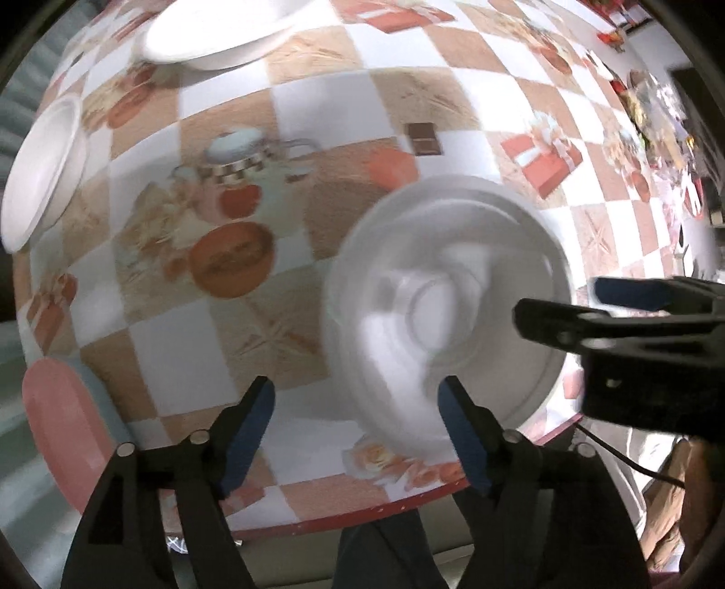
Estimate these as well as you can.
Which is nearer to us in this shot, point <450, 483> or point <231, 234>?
point <231, 234>

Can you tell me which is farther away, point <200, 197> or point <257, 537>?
point <257, 537>

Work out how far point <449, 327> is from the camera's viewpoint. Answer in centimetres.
16.0 cm

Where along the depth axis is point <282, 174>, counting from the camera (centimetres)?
14.3 cm

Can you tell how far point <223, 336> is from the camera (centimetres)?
14.8 cm

